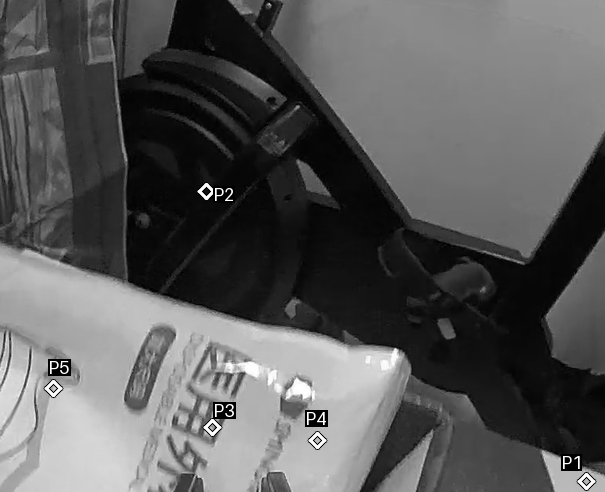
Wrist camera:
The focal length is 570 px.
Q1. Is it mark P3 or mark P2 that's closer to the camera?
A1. For mark P3 versus mark P2, closer to the camera is mark P3.

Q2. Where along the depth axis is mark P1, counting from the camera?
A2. In this image, the depth of mark P1 is roughly 33.3 centimeters.

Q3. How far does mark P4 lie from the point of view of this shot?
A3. The distance between the lens and mark P4 is 14.6 centimeters.

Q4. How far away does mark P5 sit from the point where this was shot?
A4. The image puts mark P5 at a depth of 16.1 centimeters.

